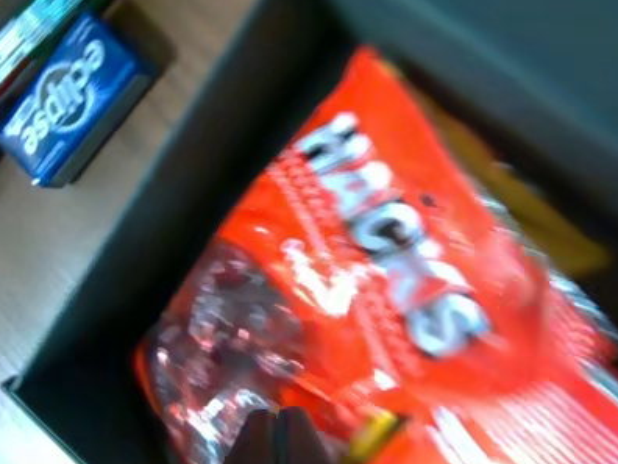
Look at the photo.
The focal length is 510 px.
the blue Eclipse gum pack near (78, 100) tip-to-tip length	3 inches
the blue Eclipse gum pack near (78, 100) camera distance	9 inches
